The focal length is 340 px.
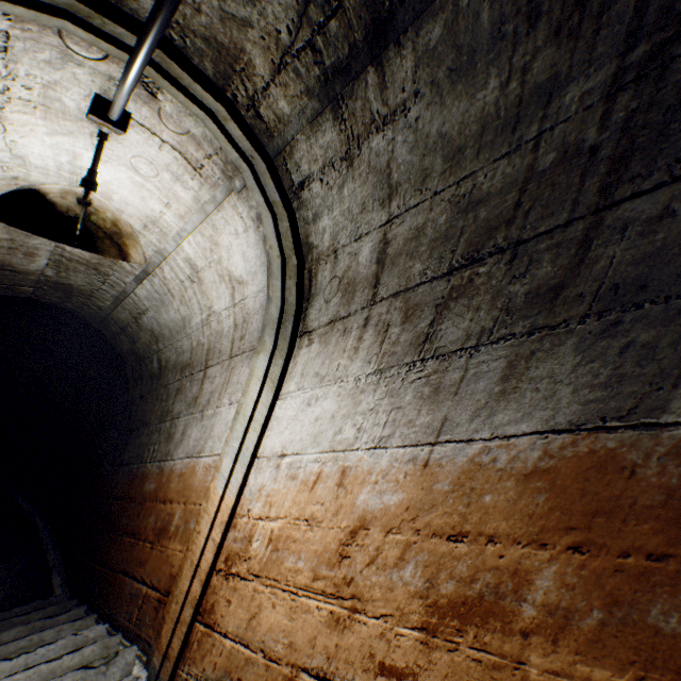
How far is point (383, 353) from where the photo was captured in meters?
1.31

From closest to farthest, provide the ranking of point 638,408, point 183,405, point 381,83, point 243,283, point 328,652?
point 638,408 < point 381,83 < point 328,652 < point 243,283 < point 183,405

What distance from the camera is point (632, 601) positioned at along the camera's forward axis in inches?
29.3

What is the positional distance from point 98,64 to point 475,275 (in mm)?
1343

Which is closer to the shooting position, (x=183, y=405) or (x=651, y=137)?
(x=651, y=137)

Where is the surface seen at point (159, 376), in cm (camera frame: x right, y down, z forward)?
(-144, 28, 270)

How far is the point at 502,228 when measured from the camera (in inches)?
41.3

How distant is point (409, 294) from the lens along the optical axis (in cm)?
126

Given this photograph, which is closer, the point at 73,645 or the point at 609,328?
the point at 609,328

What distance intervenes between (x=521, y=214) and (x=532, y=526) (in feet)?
2.86

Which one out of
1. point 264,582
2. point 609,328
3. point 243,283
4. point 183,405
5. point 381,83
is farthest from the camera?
point 183,405

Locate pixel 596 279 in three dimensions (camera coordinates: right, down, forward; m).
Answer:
(0.67, -0.16, 0.89)

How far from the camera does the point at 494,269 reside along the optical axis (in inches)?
41.9

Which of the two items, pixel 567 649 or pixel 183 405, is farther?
pixel 183 405

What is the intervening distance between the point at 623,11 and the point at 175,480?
2.89 meters

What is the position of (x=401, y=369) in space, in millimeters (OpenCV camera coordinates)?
(224, 107, 1244)

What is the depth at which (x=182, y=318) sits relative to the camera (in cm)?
229

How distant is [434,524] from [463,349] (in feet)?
1.82

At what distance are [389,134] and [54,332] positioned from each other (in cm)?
478

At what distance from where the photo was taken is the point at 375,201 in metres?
1.28

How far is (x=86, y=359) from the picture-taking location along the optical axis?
3910 mm

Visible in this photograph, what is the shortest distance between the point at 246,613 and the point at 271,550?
0.35 meters

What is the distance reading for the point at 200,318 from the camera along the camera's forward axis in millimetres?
2178
